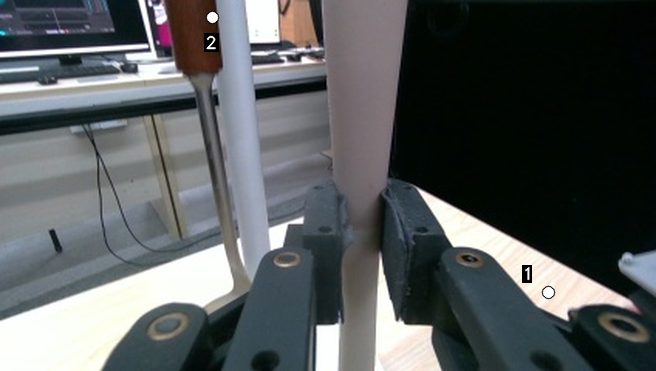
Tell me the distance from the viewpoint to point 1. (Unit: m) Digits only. 0.436
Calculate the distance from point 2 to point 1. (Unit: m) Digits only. 0.499
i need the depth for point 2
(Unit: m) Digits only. 0.120
